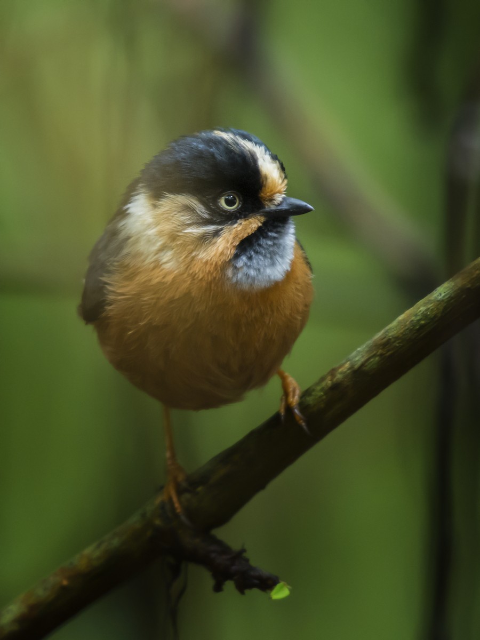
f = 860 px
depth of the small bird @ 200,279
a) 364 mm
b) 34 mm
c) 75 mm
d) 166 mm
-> d) 166 mm
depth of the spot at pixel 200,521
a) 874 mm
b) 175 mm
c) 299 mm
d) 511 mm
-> b) 175 mm
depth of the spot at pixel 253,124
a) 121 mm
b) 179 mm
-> b) 179 mm
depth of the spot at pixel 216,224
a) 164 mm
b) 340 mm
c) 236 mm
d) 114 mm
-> a) 164 mm
